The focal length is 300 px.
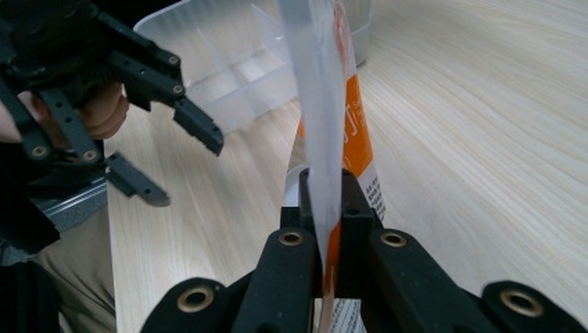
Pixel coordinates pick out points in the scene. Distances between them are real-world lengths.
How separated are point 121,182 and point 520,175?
282 mm

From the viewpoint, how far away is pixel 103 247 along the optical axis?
37.6 centimetres

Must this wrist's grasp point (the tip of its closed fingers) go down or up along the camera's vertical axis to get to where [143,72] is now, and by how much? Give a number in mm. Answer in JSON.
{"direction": "up", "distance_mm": 68}

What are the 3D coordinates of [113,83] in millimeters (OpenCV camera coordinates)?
(-128, -59, 212)

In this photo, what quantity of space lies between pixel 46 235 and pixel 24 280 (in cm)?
22.4

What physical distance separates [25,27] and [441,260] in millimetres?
282

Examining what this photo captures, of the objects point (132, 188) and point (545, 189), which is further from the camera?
point (545, 189)

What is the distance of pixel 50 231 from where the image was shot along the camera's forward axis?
0.517 m

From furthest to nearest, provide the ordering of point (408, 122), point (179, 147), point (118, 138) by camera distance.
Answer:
point (118, 138) > point (179, 147) > point (408, 122)

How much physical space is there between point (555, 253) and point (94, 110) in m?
0.328

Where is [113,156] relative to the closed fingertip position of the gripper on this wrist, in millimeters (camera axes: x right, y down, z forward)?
(-109, -15, 55)

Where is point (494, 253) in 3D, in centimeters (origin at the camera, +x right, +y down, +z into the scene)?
(13.7, 5.9, 20.4)

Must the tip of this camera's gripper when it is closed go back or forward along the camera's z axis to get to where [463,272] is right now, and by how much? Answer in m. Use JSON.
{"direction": "forward", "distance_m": 0.088}

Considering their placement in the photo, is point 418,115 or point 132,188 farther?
point 418,115

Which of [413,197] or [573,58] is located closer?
[413,197]

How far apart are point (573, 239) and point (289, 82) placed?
26.3cm

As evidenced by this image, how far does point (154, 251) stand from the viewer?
257mm

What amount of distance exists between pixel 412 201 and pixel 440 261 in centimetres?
5.0

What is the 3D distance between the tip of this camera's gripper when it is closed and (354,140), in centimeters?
3.0

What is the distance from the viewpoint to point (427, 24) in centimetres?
38.2

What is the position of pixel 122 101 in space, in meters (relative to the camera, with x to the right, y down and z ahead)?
(-0.134, -0.051, 0.235)

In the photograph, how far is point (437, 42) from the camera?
0.356 metres

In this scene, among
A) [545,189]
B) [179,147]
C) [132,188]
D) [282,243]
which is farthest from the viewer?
[179,147]

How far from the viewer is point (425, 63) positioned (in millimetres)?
338

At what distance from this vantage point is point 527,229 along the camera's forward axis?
208mm

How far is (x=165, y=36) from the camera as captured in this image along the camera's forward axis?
0.352m

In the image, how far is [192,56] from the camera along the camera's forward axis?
0.380 metres
